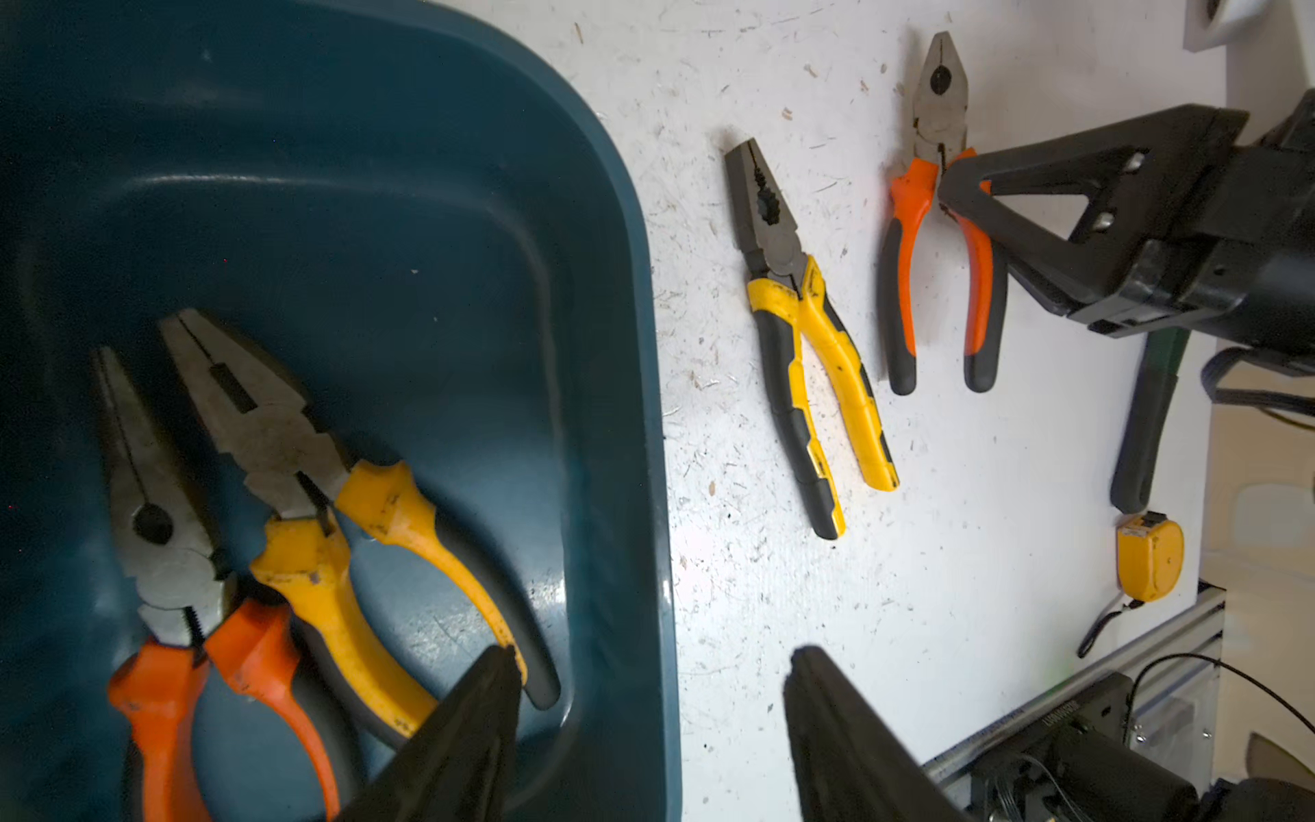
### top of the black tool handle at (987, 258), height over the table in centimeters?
4.1 centimetres

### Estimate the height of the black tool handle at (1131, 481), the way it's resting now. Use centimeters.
1.7 centimetres

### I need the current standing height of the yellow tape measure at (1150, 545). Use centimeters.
2.1 centimetres

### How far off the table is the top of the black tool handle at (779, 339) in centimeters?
1.6 centimetres

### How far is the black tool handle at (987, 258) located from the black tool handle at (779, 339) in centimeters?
11.1 centimetres

